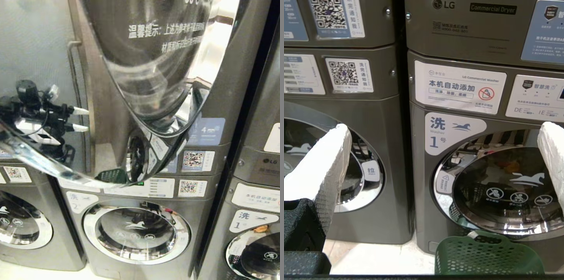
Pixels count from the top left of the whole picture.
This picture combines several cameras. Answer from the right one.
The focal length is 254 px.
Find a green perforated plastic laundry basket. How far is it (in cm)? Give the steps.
Location: (487, 254)
Edges: (435, 252), (536, 252)
Size in pixels = 536 − 435 = 101 px
Real size ≈ 36.7 cm
Depth = focal length × real size / size in pixels = 254 × 36.7 / 101 = 92.3 cm
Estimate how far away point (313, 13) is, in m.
0.495
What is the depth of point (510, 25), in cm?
43.7
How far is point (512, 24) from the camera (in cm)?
43.6
